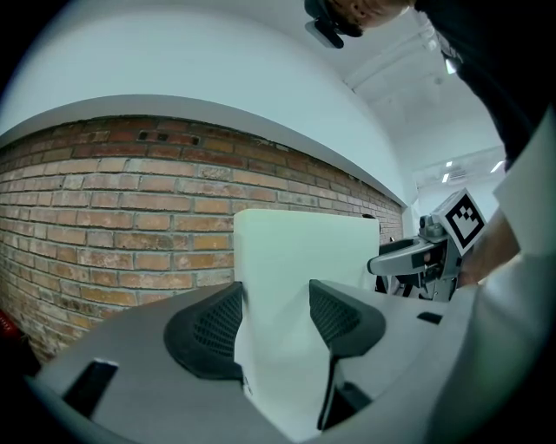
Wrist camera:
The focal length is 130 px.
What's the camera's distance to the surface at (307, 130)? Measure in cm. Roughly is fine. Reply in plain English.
From the lens, the surface at (307, 130) is about 47 centimeters away.
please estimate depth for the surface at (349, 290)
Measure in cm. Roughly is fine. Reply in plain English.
The distance from the camera to the surface at (349, 290) is 7 centimeters.
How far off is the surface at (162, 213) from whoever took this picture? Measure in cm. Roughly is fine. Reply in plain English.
The range from the camera to the surface at (162, 213) is 32 centimeters.
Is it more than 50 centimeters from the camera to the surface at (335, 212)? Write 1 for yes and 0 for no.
1
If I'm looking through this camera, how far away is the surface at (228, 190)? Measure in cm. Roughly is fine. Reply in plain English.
Seen from the camera, the surface at (228, 190) lies at a depth of 43 centimeters.
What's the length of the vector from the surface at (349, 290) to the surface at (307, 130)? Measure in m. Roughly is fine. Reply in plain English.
The Euclidean distance from the surface at (349, 290) to the surface at (307, 130) measures 0.58 meters.
